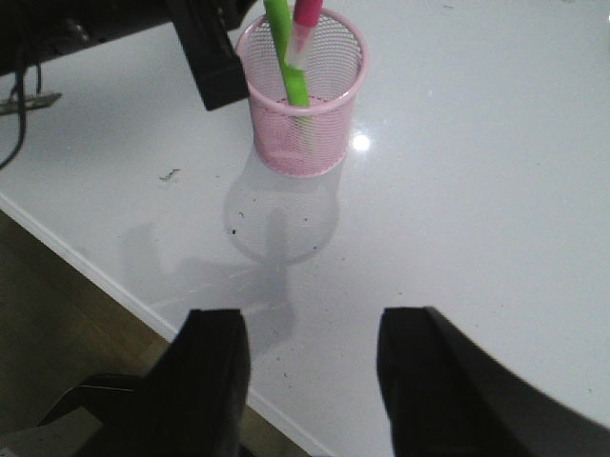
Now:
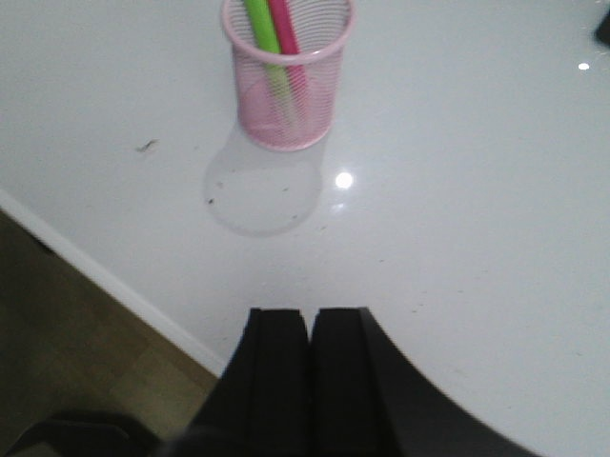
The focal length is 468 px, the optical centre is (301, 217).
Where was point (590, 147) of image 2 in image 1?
[607, 168]
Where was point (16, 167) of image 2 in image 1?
[48, 198]
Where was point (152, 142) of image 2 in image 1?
[175, 171]
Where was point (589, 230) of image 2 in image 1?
[600, 258]
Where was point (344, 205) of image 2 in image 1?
[361, 233]
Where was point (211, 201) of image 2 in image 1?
[233, 231]
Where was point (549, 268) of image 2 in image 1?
[558, 297]
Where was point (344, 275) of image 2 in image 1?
[361, 306]
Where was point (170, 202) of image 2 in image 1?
[194, 233]
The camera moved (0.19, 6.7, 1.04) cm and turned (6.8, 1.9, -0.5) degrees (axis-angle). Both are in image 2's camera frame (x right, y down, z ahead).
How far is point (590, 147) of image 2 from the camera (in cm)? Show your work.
Match in image 1: (607, 168)
Lens distortion: small
Corrected for the turn = (607, 168) rotated by (-6.8, -1.9, 0.5) degrees = (584, 227)
Shift in y = 227 - 147 = 80 px
Pixels from centre = 227 - 217 = 10 px
Depth = (focal length * move down - pixels from centre * move ahead) / shift = (468 * 6.7 - 10 * 1.04) / 80 = (3135.6 - 10.4) / 80 = 3125.2 / 80 = 39.1 cm
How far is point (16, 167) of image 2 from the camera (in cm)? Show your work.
Match in image 1: (48, 198)
Lens distortion: small
Corrected for the turn = (48, 198) rotated by (-6.8, -1.9, 0.5) degrees = (27, 251)
Shift in y = 251 - 167 = 84 px
Pixels from centre = 251 - 217 = 34 px
Depth = (focal length * move down - pixels from centre * move ahead) / shift = (468 * 6.7 - 34 * 1.04) / 84 = (3135.6 - 35.36) / 84 = 3100.24 / 84 = 36.9 cm
